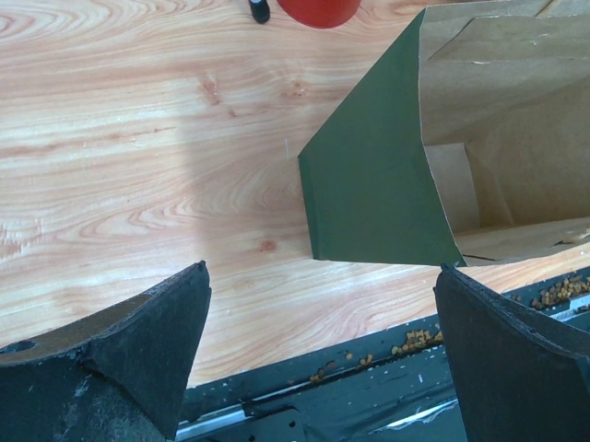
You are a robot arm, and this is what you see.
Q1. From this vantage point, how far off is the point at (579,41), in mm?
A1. Looks like 222 millimetres.

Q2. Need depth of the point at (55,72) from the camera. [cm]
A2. Roughly 39.3 centimetres from the viewpoint.

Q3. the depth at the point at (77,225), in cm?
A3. The depth is 38.2 centimetres.

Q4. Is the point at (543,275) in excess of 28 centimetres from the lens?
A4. Yes.

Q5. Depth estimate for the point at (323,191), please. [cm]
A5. Roughly 34.4 centimetres.

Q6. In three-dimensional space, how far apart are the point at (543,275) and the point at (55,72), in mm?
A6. About 577 millimetres.

